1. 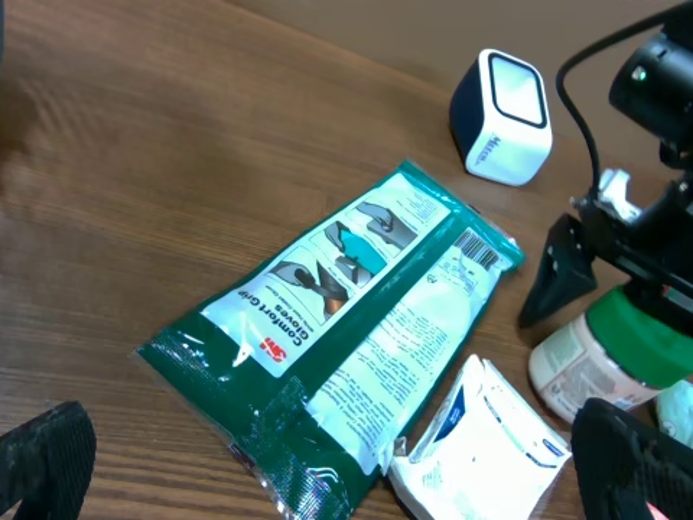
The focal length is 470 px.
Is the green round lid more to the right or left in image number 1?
Right.
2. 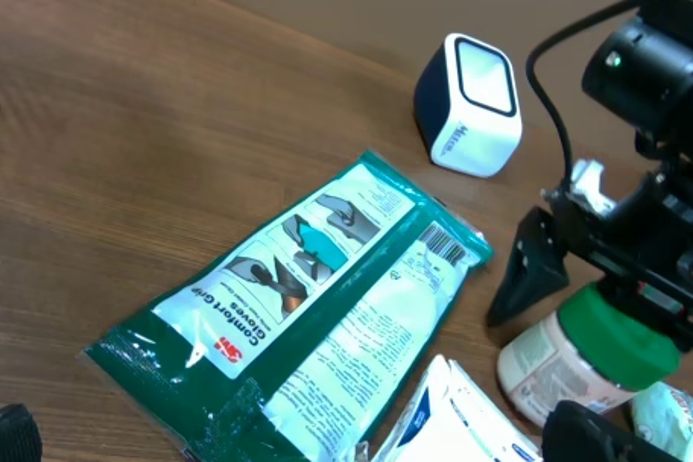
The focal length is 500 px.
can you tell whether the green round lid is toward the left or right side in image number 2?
Right.
